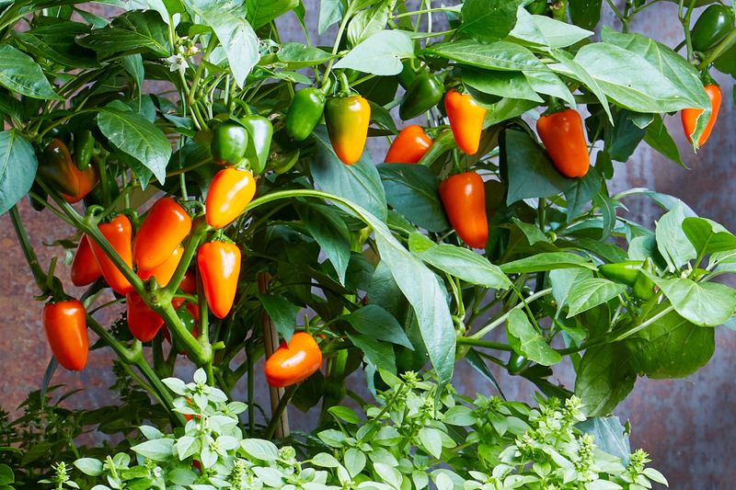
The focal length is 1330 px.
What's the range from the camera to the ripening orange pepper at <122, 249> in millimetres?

1008

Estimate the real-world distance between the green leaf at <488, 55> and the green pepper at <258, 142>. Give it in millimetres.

180

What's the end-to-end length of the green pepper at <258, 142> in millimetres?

43

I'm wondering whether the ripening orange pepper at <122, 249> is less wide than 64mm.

yes

